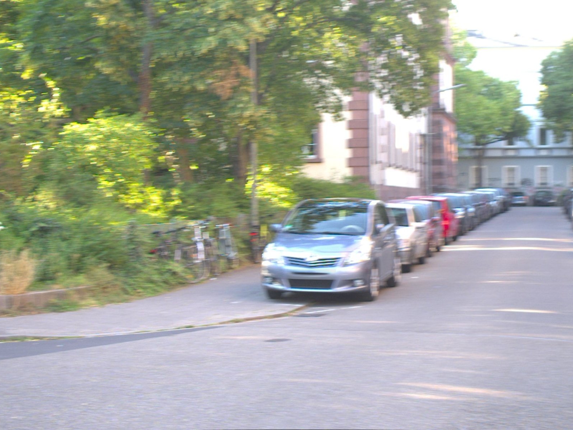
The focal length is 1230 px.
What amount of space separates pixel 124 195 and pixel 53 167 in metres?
1.47

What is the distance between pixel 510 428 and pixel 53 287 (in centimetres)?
1070

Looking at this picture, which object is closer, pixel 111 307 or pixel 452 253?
pixel 111 307

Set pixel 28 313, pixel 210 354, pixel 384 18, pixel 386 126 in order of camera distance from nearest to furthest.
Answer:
pixel 210 354, pixel 28 313, pixel 384 18, pixel 386 126

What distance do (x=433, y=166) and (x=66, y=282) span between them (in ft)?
193

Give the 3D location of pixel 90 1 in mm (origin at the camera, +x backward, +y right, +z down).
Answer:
(-26706, -4257, -4607)

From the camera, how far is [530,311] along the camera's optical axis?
17785mm

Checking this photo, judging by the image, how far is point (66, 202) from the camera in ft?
69.8

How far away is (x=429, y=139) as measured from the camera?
72580 millimetres

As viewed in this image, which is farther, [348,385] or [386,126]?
[386,126]

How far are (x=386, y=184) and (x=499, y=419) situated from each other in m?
39.7

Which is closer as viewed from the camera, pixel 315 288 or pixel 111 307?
pixel 111 307

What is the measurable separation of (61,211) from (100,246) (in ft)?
6.47

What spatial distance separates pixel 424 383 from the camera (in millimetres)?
10731

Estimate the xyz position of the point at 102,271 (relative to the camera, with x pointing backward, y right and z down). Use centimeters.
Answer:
(-1887, -282, 86)

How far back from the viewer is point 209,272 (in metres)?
22.3

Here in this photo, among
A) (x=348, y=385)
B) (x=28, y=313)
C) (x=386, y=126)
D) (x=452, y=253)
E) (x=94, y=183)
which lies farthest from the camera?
(x=386, y=126)

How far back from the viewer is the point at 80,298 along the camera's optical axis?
17.7 metres

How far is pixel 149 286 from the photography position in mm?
20035

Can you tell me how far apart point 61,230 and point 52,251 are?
1.30 feet

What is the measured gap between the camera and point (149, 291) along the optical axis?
65.5ft

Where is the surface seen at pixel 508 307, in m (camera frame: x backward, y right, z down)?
(-18.46, 3.35, 1.39)

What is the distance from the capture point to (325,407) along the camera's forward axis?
9569 mm
